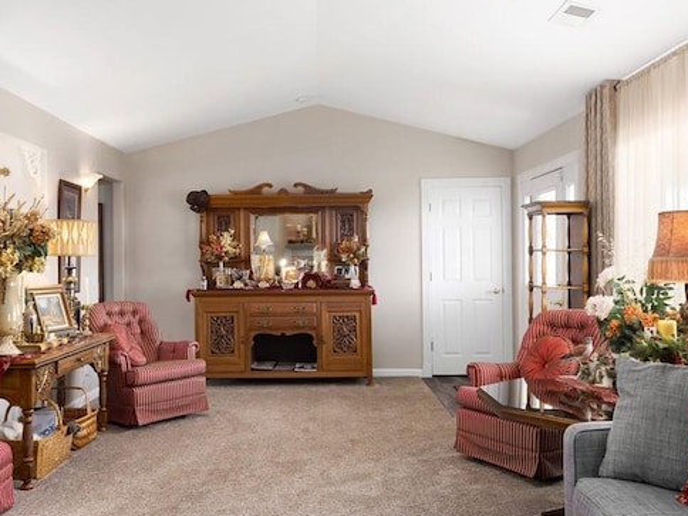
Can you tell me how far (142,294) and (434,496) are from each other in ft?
14.2

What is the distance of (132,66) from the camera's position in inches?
158

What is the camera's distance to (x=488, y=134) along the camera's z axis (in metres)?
6.05

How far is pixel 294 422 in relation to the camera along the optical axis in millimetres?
4572

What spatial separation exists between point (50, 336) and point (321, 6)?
9.48ft

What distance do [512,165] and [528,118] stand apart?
1281 millimetres

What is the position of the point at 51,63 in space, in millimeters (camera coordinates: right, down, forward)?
(-1877, -1251, 3633)

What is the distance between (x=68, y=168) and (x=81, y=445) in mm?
2282

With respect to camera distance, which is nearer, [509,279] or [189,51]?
[189,51]

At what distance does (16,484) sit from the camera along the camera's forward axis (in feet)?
10.8

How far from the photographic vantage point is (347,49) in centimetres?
453

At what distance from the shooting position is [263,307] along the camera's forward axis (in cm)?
586

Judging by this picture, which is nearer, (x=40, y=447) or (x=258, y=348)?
(x=40, y=447)

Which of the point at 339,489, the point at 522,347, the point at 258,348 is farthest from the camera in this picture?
the point at 258,348

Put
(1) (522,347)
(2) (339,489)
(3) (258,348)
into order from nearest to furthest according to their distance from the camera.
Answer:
(2) (339,489) → (1) (522,347) → (3) (258,348)

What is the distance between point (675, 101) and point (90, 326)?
4334mm

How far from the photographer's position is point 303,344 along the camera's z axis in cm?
636

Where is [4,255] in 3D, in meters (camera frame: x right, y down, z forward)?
(-1.93, -0.02, 3.23)

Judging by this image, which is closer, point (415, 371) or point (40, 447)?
point (40, 447)

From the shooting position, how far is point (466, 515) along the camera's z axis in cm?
296

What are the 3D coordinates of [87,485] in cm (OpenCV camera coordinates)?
(-147, 131, 331)

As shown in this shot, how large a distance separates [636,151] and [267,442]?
3152 mm

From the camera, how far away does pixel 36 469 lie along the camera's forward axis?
3321 millimetres
